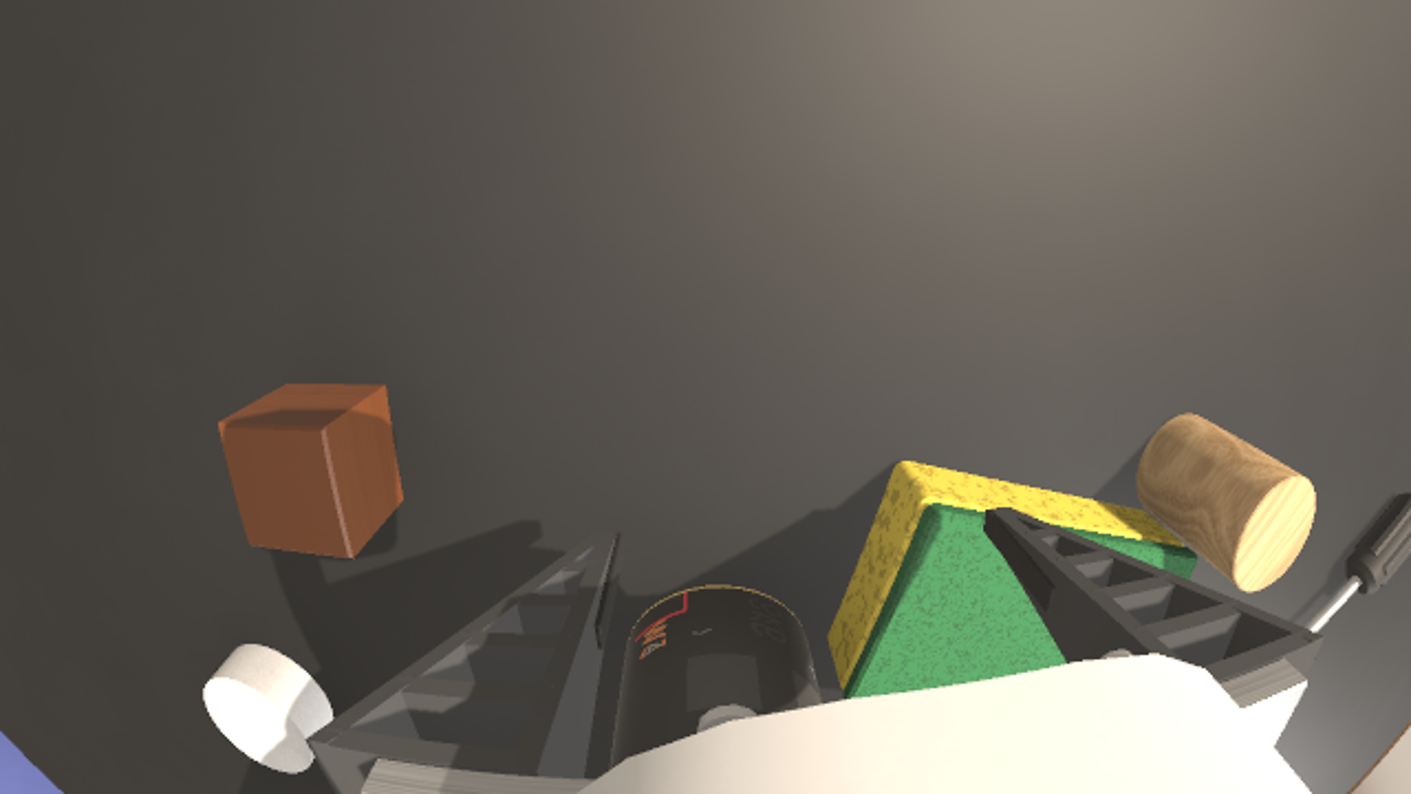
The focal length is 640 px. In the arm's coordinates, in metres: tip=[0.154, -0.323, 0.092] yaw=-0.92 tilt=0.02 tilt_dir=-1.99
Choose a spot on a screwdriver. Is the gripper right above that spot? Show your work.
Screwdriver: pixel (1374, 556)
Going straight down, the gripper lands at: (781, 445)
Gap right in the image ≈ 0.271 m
Gap up in the image ≈ -0.071 m
Image right, in the arm's axes = (cos(yaw), sin(yaw)) = (cos(-0.92), sin(-0.92)) = (0.606, -0.796)
Image up, in the arm's axes = (-sin(yaw), cos(yaw)) = (0.796, 0.606)
Move = gap right * image right + gap up * image up = 0.271 * (0.606, -0.796) + (-0.071) * (0.796, 0.606) = (0.108, -0.259) m
New position = tip + move = (0.154, -0.323) + (0.108, -0.259) = (0.262, -0.582) m
Distance to move = sqrt(0.108^2 + (-0.259)^2) = 0.281 m
Lined up (within 0.02 m)? 0.281 >= 0.02, so no
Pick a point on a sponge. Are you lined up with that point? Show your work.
Sponge: pixel (960, 587)
Going straight down, the gripper lands at: (781, 445)
Gap right in the image ≈ 0.039 m
Gap up in the image ≈ -0.027 m
Image right, in the arm's axes = (cos(yaw), sin(yaw)) = (cos(-0.92), sin(-0.92)) = (0.606, -0.796)
Image up, in the arm's axes = (-sin(yaw), cos(yaw)) = (0.796, 0.606)
Move = gap right * image right + gap up * image up = 0.039 * (0.606, -0.796) + (-0.027) * (0.796, 0.606) = (0.002, -0.047) m
New position = tip + move = (0.154, -0.323) + (0.002, -0.047) = (0.156, -0.370) m
Distance to move = sqrt(0.002^2 + (-0.047)^2) = 0.047 m
Lined up (within 0.02 m)? 0.047 >= 0.02, so no
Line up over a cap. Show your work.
Cap: pixel (267, 706)
Going straight down, the gripper lands at: (781, 445)
Gap right in the image ≈ -0.173 m
Gap up in the image ≈ -0.082 m
Image right, in the arm's axes = (cos(yaw), sin(yaw)) = (cos(-0.92), sin(-0.92)) = (0.606, -0.796)
Image up, in the arm's axes = (-sin(yaw), cos(yaw)) = (0.796, 0.606)
Move = gap right * image right + gap up * image up = -0.173 * (0.606, -0.796) + (-0.082) * (0.796, 0.606) = (-0.170, 0.088) m
New position = tip + move = (0.154, -0.323) + (-0.170, 0.088) = (-0.016, -0.235) m
Distance to move = sqrt((-0.170)^2 + 0.088^2) = 0.191 m
Lined up to begin with (within 0.02 m)? 0.191 >= 0.02, so no
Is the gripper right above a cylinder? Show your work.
Cylinder: pixel (1226, 499)
Going straight down, the gripper lands at: (781, 445)
Gap right in the image ≈ 0.113 m
Gap up in the image ≈ -0.008 m
Image right, in the arm's axes = (cos(yaw), sin(yaw)) = (cos(-0.92), sin(-0.92)) = (0.606, -0.796)
Image up, in the arm's axes = (-sin(yaw), cos(yaw)) = (0.796, 0.606)
Move = gap right * image right + gap up * image up = 0.113 * (0.606, -0.796) + (-0.008) * (0.796, 0.606) = (0.062, -0.095) m
New position = tip + move = (0.154, -0.323) + (0.062, -0.095) = (0.216, -0.418) m
Distance to move = sqrt(0.062^2 + (-0.095)^2) = 0.113 m
Lined up (within 0.02 m)? 0.113 >= 0.02, so no
